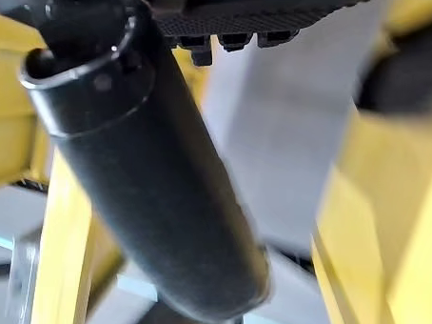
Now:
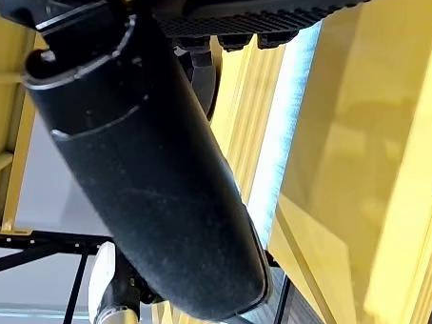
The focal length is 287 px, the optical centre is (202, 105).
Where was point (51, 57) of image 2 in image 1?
on the gripper
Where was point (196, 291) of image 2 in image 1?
on the gripper
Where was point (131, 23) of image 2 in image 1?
on the gripper
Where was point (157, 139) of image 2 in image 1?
on the gripper
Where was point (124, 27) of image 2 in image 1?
on the gripper
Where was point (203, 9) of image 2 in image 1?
on the gripper
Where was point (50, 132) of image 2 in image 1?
on the gripper
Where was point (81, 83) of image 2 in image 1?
on the gripper
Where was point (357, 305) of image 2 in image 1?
out of view
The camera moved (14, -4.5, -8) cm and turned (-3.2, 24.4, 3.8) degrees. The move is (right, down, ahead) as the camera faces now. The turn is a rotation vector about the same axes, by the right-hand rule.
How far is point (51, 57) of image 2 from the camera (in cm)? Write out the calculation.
Same point in image 1: it moves with the camera, so can't triangulate
Estimated depth ≈ 6.0 cm
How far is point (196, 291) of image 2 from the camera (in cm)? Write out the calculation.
Same point in image 1: it moves with the camera, so can't triangulate
Estimated depth ≈ 8.3 cm
